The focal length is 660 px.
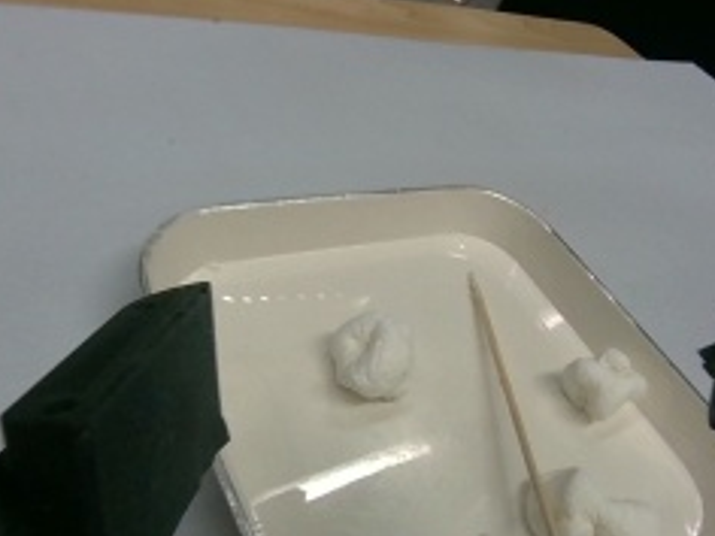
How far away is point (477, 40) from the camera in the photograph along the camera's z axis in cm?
44.5

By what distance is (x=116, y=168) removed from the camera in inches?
9.04

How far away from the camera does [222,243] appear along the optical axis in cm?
20.5

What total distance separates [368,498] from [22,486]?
0.112 m

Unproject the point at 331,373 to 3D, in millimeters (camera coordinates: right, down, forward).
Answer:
(-7, 31, 189)

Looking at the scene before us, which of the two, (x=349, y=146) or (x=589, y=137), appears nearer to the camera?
(x=349, y=146)

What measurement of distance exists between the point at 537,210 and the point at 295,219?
0.413 feet

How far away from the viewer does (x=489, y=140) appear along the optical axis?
1.060ft

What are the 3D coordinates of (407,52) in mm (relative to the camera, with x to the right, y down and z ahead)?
(28, -119, 368)

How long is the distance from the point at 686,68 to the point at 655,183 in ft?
0.727

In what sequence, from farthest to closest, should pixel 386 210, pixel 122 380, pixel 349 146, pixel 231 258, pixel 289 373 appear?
pixel 349 146 > pixel 386 210 > pixel 231 258 > pixel 289 373 > pixel 122 380

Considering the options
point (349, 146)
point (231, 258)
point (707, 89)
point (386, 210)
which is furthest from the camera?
point (707, 89)

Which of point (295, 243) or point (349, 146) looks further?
point (349, 146)

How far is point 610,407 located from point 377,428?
0.255ft

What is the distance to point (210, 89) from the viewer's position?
283 millimetres

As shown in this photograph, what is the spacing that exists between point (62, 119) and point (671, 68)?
0.444m

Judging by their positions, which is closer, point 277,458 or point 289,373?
point 277,458

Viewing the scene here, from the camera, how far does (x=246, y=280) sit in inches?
8.13

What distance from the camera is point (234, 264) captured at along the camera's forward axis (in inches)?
8.23

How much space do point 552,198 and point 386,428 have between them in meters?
0.166

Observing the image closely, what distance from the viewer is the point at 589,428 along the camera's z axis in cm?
20.2

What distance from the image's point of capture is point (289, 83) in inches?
12.03

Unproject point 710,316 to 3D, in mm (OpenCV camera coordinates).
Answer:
(152, 21, 272)
